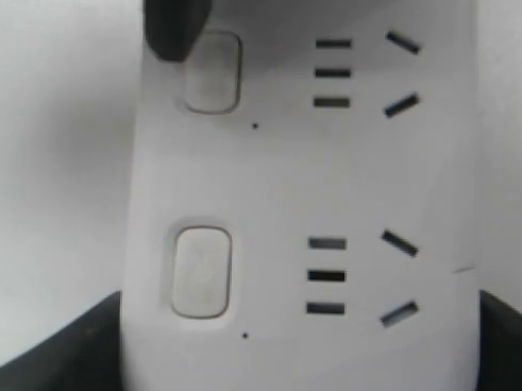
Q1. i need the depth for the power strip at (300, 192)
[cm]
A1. roughly 10 cm

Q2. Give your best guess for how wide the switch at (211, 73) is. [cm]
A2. roughly 1 cm

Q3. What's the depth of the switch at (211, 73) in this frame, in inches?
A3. roughly 4 in

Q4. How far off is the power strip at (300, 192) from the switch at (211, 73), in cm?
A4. roughly 3 cm

